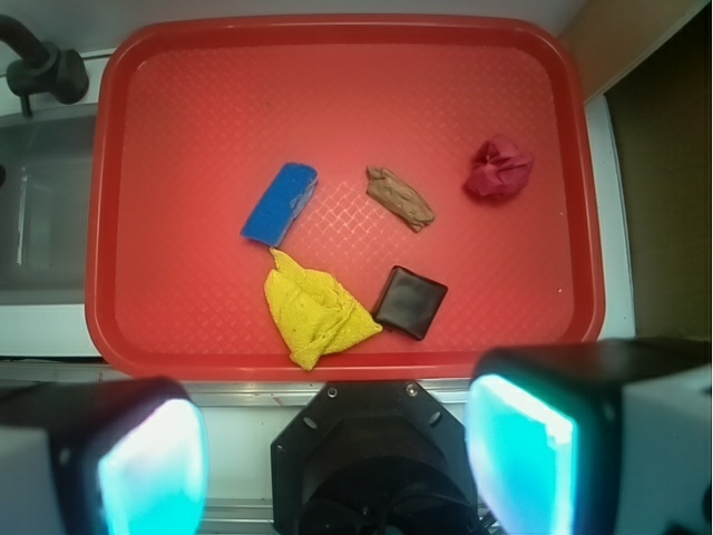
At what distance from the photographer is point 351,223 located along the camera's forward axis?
1.039 feet

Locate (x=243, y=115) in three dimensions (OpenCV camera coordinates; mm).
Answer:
(-86, -142, 326)

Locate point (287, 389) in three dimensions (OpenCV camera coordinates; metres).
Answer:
(-0.043, 0.099, 0.311)

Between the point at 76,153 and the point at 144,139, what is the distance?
73 millimetres

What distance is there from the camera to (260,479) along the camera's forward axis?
11.99 inches

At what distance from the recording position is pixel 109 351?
0.29 meters

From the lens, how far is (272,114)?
32.6 centimetres

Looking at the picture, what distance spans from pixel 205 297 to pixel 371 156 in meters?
0.19

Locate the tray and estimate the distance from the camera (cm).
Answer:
(334, 67), 33.1 cm

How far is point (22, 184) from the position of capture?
1.073ft

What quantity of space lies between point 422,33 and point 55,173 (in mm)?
368

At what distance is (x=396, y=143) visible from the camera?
0.32 meters

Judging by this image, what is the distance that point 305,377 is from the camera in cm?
28.8

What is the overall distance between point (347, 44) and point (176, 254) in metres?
0.25

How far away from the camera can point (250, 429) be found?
0.31m
